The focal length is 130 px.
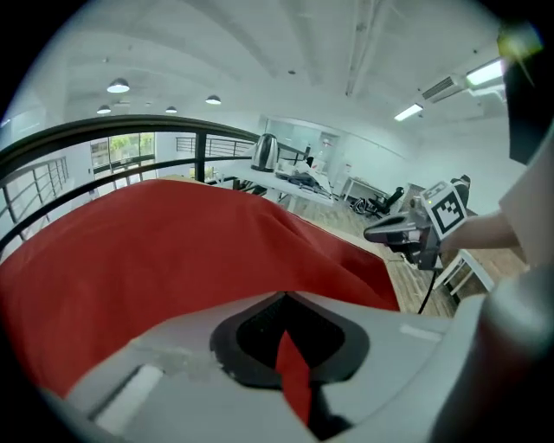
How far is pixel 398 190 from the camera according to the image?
2274 millimetres

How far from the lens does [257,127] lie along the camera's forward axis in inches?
182.95

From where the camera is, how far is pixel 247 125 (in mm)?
4538

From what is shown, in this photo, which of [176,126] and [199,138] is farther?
[199,138]

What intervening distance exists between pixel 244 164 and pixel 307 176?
439 millimetres

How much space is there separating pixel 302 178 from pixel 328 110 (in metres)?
5.03

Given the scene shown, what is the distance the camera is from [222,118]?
4.38 meters

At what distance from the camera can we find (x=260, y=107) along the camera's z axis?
4.07 meters

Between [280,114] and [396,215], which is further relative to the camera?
[280,114]

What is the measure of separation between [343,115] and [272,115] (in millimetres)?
2642

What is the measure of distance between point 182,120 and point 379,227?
888 mm

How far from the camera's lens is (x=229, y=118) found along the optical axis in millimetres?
4377

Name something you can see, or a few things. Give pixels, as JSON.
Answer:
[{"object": "red tablecloth", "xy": [293, 374]}]

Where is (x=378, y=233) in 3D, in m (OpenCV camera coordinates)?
(0.183, 0.013, 0.215)

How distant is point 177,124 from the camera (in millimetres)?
436

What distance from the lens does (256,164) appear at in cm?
73.1

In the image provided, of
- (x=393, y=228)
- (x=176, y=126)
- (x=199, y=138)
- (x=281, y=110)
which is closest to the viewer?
(x=393, y=228)

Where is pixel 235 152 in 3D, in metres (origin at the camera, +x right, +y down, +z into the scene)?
(-1.930, -3.113, 4.948)
